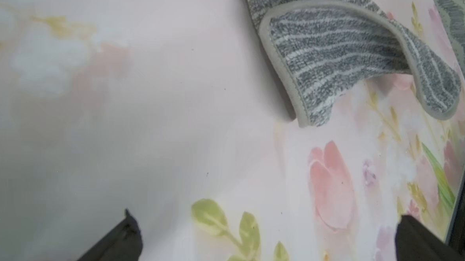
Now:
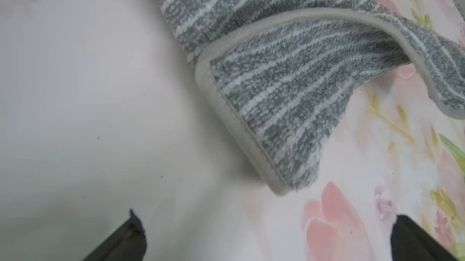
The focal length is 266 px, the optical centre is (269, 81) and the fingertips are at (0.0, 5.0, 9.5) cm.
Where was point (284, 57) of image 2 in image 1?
[316, 34]
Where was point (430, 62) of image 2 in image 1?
[421, 68]
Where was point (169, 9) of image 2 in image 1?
out of view
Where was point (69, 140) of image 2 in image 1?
[177, 45]
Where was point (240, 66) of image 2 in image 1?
[288, 29]
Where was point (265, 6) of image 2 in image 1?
out of view
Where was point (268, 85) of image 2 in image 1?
[305, 47]
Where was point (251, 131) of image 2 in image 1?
[290, 72]
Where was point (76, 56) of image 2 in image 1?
out of view
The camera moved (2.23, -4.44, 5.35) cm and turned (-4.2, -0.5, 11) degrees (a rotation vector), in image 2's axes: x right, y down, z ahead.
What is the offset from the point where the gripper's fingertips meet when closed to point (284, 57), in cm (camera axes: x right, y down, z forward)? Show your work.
Match in image 1: (316, 34)
Lens distortion: small
Corrected for the turn = (316, 34) rotated by (4.2, 0.5, -11) degrees = (307, 5)
Disparity in y = 5 − 57 = -52 px
Pixels from centre = 5 − 81 = -76 px
Depth = (focal length × move down − pixels from centre × move ahead) / disparity = (266 × (-4.44) − (-76) × 5.35) / (-52) = (-1181.04 − (-406.6)) / (-52) = -774.44 / (-52) = 14.9 cm
Right of the camera = (x − centre x) × depth / focal length = (284 − 269) × 14.9 / 266 = 0.8 cm
Down from the camera = (y − centre y) × depth / focal length = (57 − 81) × 14.9 / 266 = -1.3 cm
Offset = (right, down, depth) − fingertips = (0.8, -1.3, 14.9) − (0.0, 5.0, 9.5) = (0.8, -6.3, 5.4) cm
Would closing now pinch that exact spot? no
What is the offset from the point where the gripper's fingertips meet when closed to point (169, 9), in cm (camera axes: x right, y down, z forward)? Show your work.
Match in image 1: out of view, so can't triangulate
Estimated depth ≈ 12.5 cm
Right of the camera ≈ -4.7 cm
Down from the camera ≈ -3.2 cm
Offset = (right, down, depth) − fingertips = (-4.7, -3.2, 12.5) − (0.0, 5.0, 9.5) = (-4.7, -8.2, 3.0) cm
Would closing now pinch that exact spot? no
